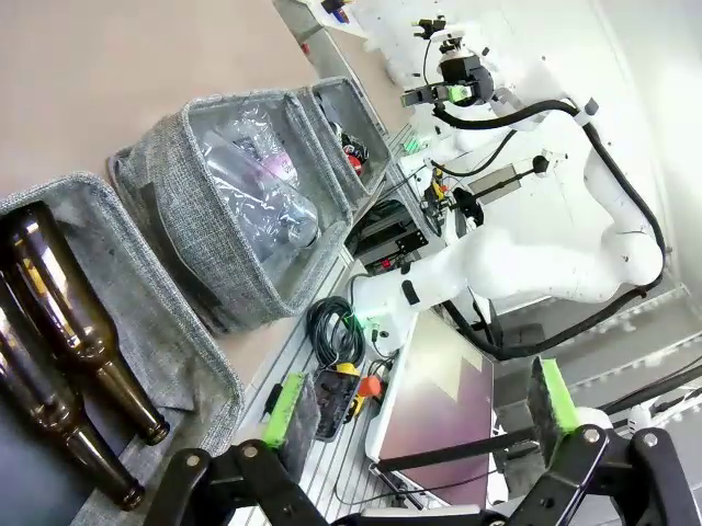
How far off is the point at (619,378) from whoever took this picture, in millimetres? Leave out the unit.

2229

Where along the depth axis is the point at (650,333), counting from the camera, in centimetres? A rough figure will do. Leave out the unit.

228

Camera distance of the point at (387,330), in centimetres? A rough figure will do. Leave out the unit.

58

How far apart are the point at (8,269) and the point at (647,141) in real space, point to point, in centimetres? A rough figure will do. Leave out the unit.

307

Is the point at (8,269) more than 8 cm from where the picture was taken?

Yes

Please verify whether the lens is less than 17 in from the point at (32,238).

Yes

